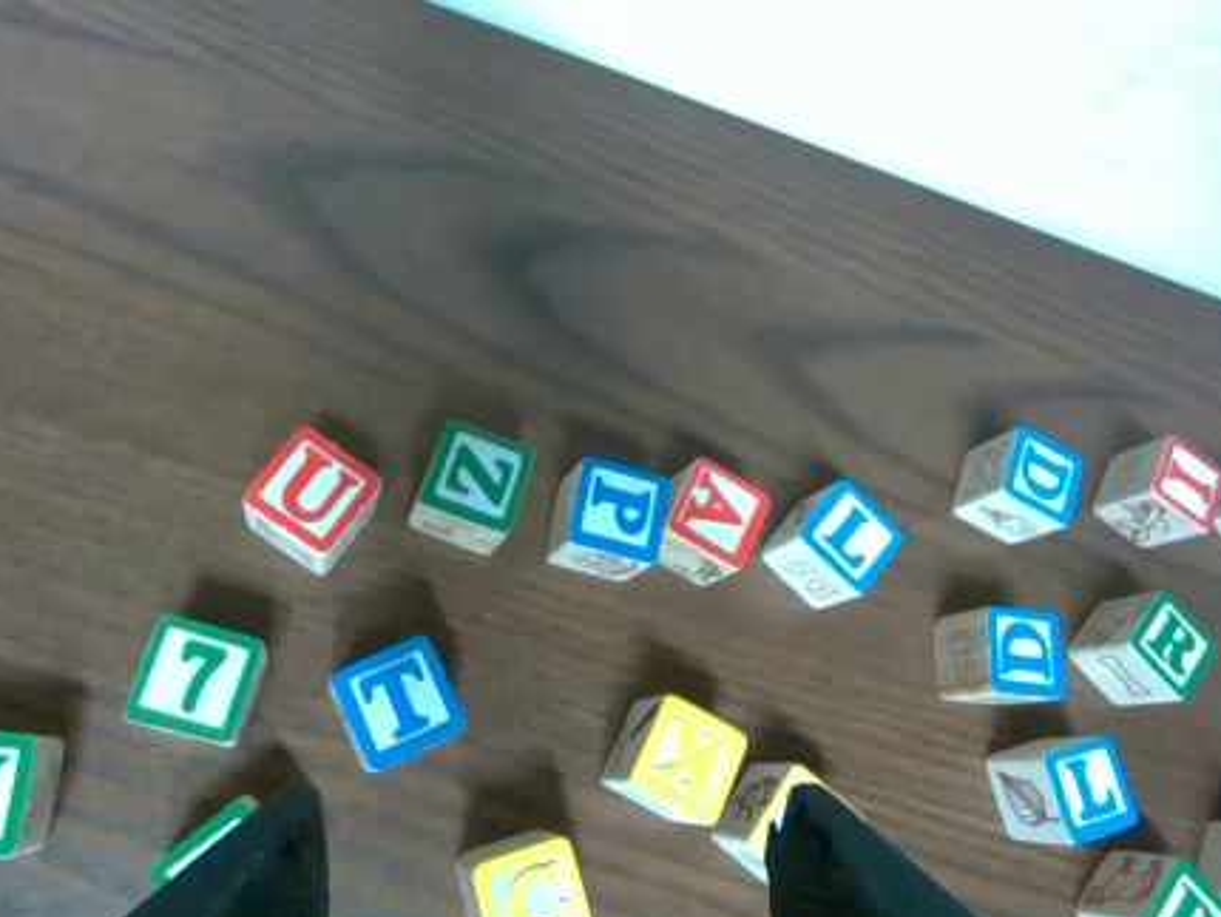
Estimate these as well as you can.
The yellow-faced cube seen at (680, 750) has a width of 0.037 m.
